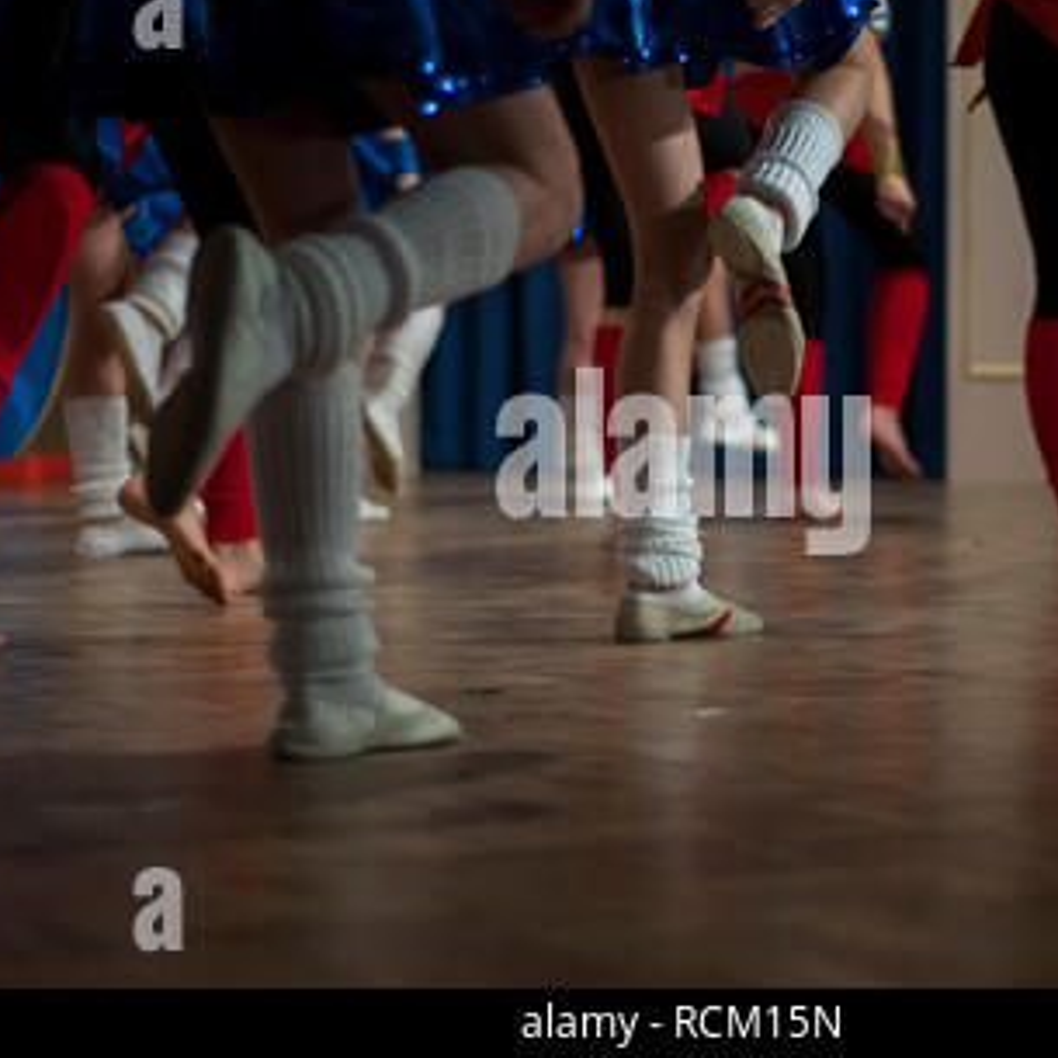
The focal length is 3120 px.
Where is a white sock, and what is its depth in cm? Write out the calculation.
Position in the image: (313, 539)
Opposite edges: (303, 376), (327, 702)
Span in the image = sqrt((327 - 303)^2 + (702 - 376)^2) = 327 px
True span ≈ 29.9 cm
Distance = focal length * true span / span in the image = 3120 * 29.9 / 327 = 285.3 cm
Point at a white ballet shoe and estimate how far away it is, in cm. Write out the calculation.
Position in the image: (220, 365)
Opposite edges: (171, 515), (258, 241)
Span in the image = sqrt((258 - 171)^2 + (515 - 241)^2) = 287 px
True span ≈ 23.6 cm
Distance = focal length * true span / span in the image = 3120 * 23.6 / 287 = 256.6 cm
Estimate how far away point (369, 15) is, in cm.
289.5
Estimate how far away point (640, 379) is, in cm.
373.4
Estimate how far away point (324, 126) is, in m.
3.128
